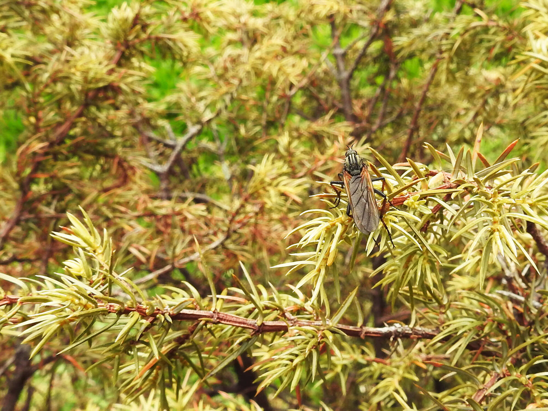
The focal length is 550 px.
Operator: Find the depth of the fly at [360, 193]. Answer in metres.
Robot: Approximately 0.079 m.
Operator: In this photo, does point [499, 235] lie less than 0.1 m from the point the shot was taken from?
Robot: yes
